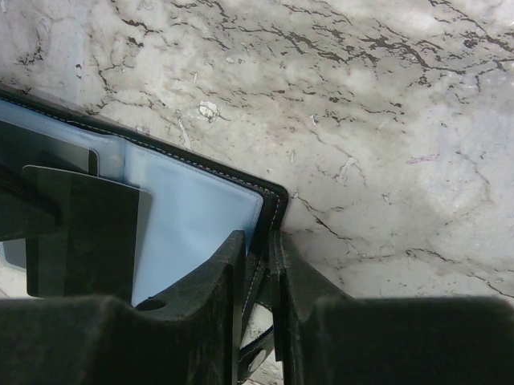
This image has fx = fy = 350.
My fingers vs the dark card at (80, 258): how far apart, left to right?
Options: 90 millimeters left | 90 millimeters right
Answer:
90 millimeters left
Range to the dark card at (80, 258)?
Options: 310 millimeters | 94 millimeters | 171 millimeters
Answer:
171 millimeters
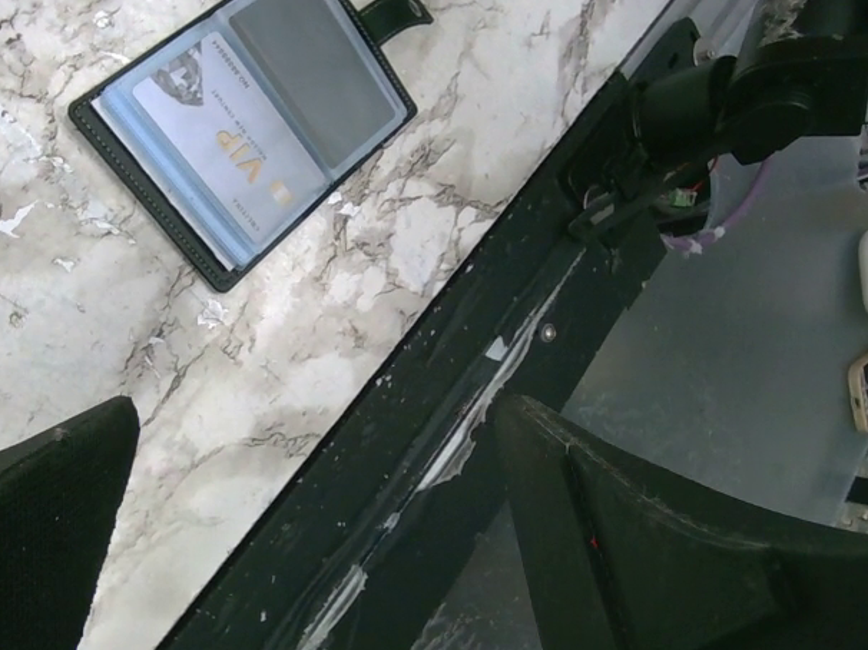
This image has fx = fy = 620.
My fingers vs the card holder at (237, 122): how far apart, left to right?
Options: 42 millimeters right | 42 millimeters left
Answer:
42 millimeters left
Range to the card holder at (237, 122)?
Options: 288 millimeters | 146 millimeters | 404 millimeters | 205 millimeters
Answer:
288 millimeters
